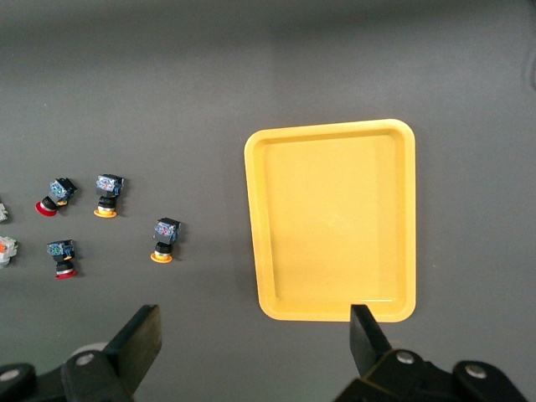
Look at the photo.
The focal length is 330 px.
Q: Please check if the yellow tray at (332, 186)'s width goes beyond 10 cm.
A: Yes
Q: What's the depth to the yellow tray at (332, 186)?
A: 54.4 cm
